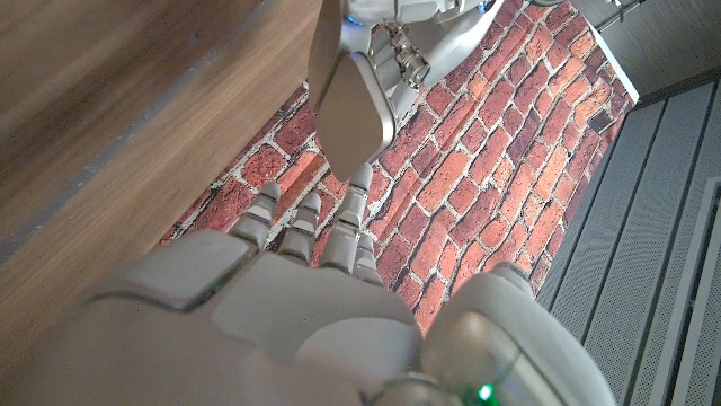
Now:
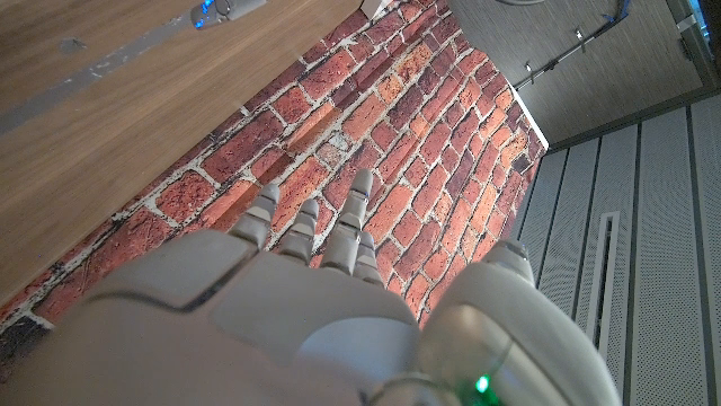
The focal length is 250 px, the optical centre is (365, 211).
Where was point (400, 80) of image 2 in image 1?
hidden
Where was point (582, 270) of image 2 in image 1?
[675, 241]
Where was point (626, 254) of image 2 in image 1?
out of view
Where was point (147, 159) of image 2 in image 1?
[234, 135]
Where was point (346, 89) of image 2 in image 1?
hidden
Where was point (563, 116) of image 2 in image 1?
[663, 58]
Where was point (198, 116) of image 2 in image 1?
[271, 93]
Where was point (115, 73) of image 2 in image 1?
[219, 59]
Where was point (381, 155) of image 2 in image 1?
[437, 120]
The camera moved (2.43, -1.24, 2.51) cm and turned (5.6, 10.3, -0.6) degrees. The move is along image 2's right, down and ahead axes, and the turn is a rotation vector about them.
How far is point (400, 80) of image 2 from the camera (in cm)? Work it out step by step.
Match in image 1: hidden, so can't triangulate
Depth ≈ 76.8 cm
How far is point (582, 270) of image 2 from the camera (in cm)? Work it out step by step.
Match in image 1: (675, 241)
Lens distortion: small
With the camera's turn undone = (675, 241) rotated by (-5.6, -10.3, 0.6) degrees = (584, 261)
Shift in y = 261 − 270 = -9 px, too small to triangulate
Depth ≈ 130.9 cm
